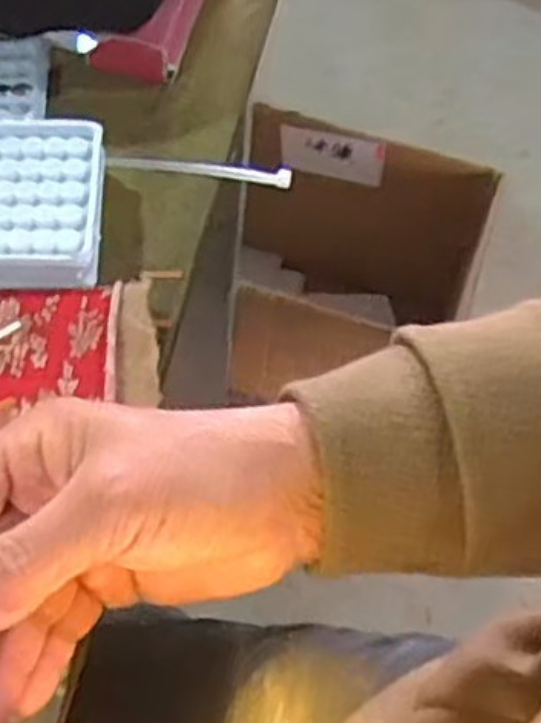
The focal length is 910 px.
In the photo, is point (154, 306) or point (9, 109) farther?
point (9, 109)

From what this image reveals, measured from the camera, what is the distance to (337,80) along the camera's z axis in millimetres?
1623

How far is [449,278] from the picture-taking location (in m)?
1.232

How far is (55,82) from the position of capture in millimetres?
530

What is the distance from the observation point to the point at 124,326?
1.380 feet

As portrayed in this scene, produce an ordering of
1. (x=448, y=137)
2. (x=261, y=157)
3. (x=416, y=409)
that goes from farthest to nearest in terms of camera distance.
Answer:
(x=448, y=137)
(x=261, y=157)
(x=416, y=409)

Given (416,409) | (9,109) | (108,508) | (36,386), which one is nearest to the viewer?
(108,508)

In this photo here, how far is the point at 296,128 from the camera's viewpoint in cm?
105.6

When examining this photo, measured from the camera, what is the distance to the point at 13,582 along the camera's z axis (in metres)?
0.257

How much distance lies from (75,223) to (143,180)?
73mm

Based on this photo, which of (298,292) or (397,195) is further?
(298,292)

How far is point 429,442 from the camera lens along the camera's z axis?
0.962 ft

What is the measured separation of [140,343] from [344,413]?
15.5 cm

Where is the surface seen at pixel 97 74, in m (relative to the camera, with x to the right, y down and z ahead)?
(-0.104, -0.173, 0.534)

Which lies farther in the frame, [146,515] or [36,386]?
[36,386]

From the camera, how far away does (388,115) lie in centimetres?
163.1

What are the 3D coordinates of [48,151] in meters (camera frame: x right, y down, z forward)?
(-0.115, -0.108, 0.457)

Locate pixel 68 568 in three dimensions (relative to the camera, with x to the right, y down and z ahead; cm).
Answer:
(-5.8, 5.9, 26.1)

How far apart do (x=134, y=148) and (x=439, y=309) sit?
829 mm

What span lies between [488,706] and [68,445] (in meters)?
0.195

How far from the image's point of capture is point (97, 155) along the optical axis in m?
0.458

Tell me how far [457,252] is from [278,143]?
0.932 ft

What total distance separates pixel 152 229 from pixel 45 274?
7.3cm
